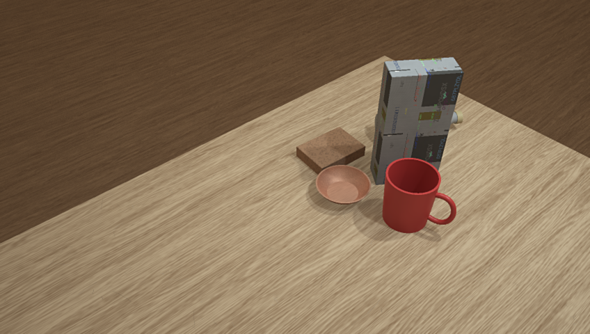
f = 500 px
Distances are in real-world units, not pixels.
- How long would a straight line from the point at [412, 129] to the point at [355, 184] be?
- 164 millimeters
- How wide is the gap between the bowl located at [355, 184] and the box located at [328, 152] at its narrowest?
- 10 millimeters
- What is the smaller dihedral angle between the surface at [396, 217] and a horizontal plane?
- 87 degrees
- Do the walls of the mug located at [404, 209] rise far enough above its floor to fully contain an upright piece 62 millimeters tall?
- yes
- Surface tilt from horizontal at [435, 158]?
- 90 degrees
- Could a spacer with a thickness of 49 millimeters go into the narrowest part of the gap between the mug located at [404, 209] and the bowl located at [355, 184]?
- no
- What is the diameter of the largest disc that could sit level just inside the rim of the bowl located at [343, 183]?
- 103 millimeters
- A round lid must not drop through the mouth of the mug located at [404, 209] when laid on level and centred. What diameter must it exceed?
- 90 millimeters
